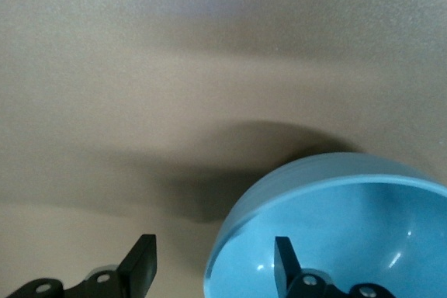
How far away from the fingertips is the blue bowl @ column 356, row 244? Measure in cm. Right now, the blue bowl @ column 356, row 244 is 9.6 centimetres from the gripper tips.
